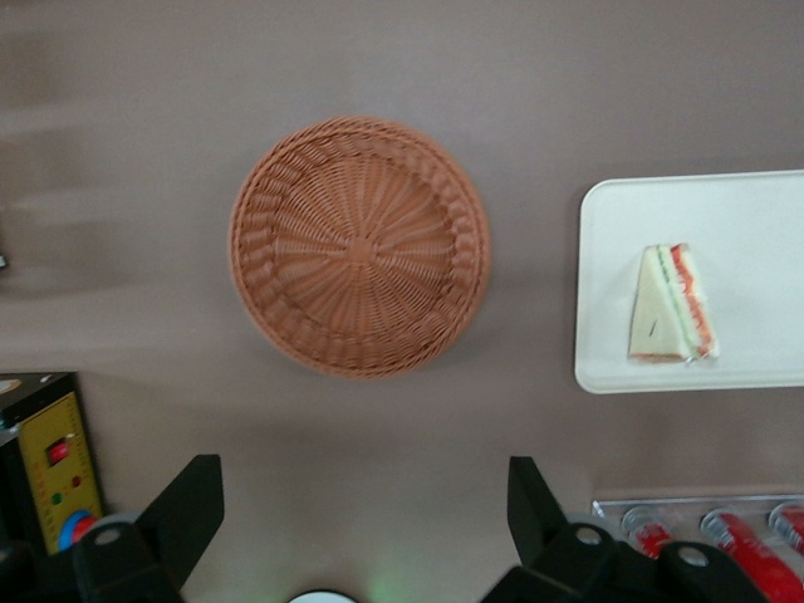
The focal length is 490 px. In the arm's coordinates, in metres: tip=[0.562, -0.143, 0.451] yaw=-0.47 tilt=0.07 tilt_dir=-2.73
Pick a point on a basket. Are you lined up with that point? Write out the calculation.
Basket: pixel (361, 258)
Spot straight below the gripper: (409, 272)
Offset right in the image ≈ -0.056 m
Offset up in the image ≈ 0.018 m
Image right, in the arm's axes = (cos(yaw), sin(yaw)) = (cos(-0.47), sin(-0.47)) = (0.892, -0.453)
Image up, in the arm's axes = (-sin(yaw), cos(yaw)) = (0.453, 0.892)
Move = offset right × image right + offset up × image up = -0.056 × (0.892, -0.453) + 0.018 × (0.453, 0.892) = (-0.042, 0.041) m
New position = tip + move = (0.562, -0.143) + (-0.042, 0.041) = (0.520, -0.102) m
Distance to move = √((-0.042)² + 0.041²) = 0.059 m
Lined up (within 0.02 m)? 0.059 ≥ 0.02, so no
